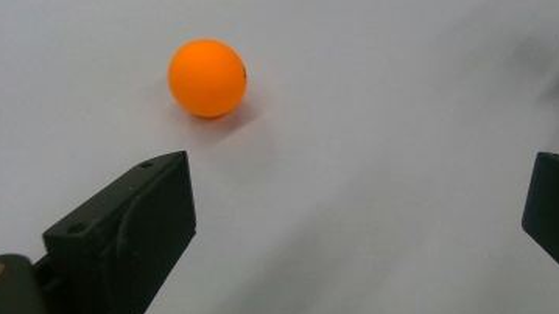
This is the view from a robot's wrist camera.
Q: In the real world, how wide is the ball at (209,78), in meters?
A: 0.039 m
